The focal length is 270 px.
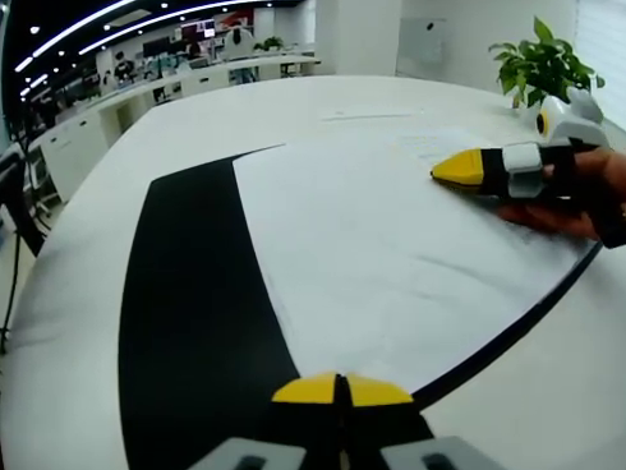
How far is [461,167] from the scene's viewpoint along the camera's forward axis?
198 mm

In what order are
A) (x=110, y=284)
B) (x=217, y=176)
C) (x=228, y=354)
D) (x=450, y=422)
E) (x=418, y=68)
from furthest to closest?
(x=418, y=68) → (x=217, y=176) → (x=110, y=284) → (x=228, y=354) → (x=450, y=422)

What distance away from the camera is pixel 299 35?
528.6cm

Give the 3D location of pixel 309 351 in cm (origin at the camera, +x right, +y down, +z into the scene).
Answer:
(-0.3, 6.0, 12.9)

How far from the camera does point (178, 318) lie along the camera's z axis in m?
0.15

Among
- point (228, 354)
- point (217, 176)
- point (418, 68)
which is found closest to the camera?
point (228, 354)

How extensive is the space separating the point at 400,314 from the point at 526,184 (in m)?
0.15

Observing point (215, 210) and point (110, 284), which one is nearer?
point (110, 284)

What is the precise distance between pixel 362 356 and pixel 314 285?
5.4 cm

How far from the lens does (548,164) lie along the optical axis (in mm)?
146

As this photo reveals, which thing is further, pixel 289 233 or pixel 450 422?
pixel 289 233

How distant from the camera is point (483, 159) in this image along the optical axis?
0.18 meters

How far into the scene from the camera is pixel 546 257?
0.16 meters

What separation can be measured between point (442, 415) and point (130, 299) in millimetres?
210

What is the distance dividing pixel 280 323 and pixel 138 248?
15.2cm

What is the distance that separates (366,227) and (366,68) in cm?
293.2

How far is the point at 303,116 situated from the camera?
17.41 inches

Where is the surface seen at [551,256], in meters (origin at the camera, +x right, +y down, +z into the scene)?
(0.196, 0.014, 0.158)

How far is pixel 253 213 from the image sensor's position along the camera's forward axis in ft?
0.73

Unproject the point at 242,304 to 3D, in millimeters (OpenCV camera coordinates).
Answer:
(-44, 41, 156)

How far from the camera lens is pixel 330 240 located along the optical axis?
0.627 ft

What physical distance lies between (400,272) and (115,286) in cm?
21.5

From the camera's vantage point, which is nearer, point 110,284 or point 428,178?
point 110,284
